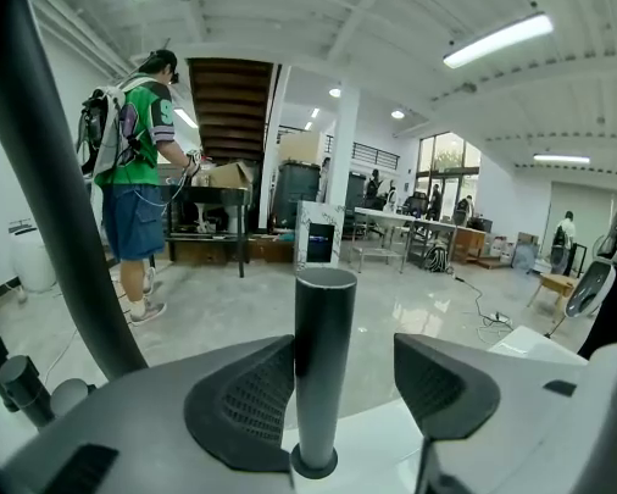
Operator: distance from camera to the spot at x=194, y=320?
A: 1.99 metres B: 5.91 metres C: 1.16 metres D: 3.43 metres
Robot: C: 1.16 metres
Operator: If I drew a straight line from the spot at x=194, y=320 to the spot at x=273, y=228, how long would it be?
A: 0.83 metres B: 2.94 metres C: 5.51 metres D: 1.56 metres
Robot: D: 1.56 metres
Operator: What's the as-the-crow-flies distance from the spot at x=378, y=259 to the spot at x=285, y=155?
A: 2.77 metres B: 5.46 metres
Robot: A: 2.77 metres
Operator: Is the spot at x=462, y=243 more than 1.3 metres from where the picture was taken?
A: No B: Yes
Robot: B: Yes
